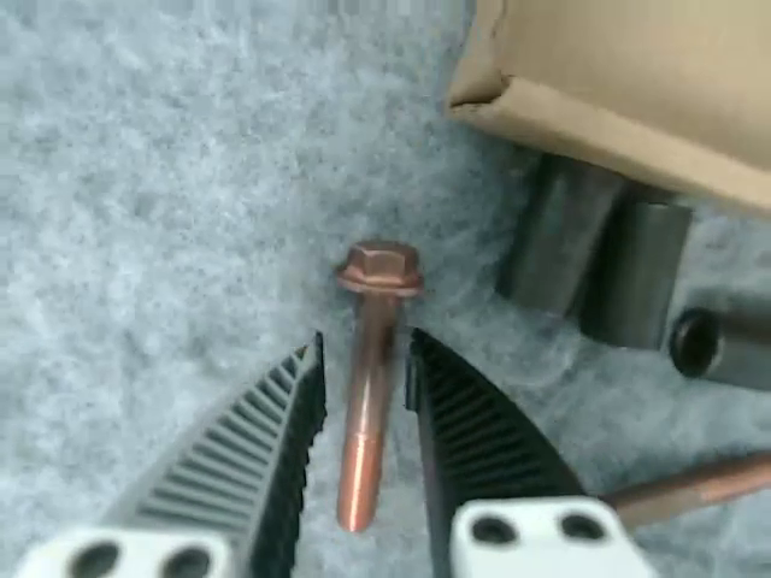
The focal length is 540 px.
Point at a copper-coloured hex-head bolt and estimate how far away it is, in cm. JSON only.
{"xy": [381, 271], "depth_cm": 12.9}
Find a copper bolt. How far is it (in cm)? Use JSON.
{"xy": [727, 481], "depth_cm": 14.9}
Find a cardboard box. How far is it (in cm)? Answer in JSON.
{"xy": [652, 89], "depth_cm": 13.5}
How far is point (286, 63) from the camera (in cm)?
13.0
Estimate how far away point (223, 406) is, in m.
0.104
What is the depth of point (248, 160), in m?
0.134
